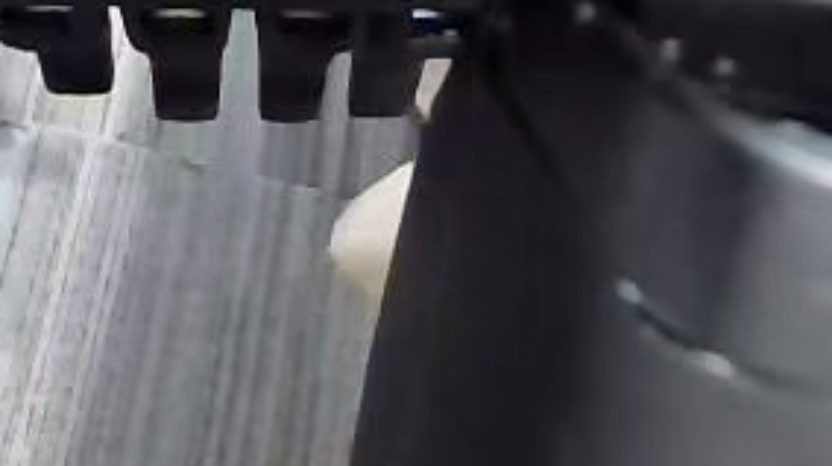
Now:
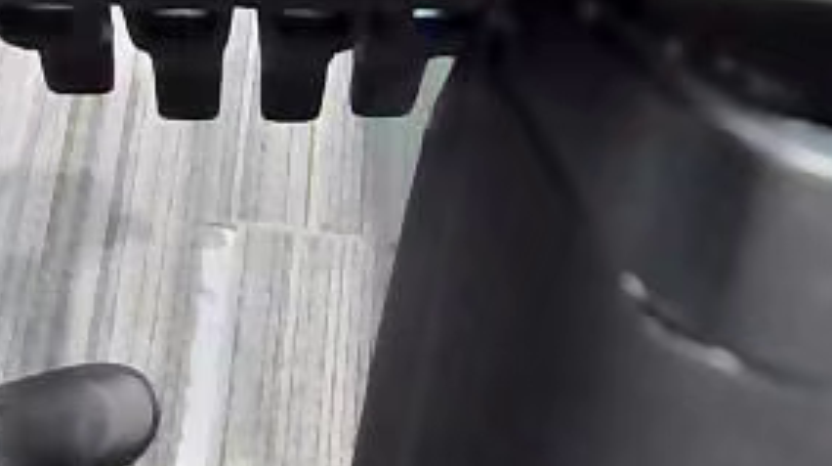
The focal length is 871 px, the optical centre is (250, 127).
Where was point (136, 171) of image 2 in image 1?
out of view
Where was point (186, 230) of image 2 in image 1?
out of view
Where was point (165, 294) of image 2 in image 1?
out of view
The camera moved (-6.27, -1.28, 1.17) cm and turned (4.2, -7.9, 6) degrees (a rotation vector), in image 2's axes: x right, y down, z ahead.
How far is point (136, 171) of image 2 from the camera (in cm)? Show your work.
Match in image 1: out of view, so can't triangulate
Depth ≈ 64.5 cm
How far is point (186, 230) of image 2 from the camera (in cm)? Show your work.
Match in image 1: out of view, so can't triangulate
Depth ≈ 63.8 cm
